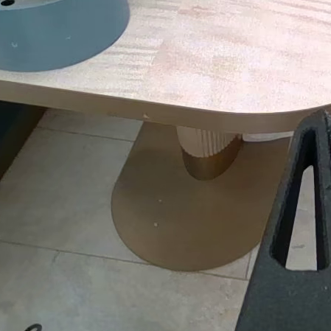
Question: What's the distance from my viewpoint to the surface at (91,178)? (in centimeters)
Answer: 121.8 centimeters

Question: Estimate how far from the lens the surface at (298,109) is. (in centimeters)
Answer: 30.0 centimeters

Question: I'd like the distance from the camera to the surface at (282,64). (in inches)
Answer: 12.9 inches

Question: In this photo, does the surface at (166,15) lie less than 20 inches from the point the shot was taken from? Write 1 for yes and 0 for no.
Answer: 1

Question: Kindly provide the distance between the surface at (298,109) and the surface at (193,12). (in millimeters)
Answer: 133 millimeters

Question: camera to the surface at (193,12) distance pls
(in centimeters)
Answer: 37.9 centimeters

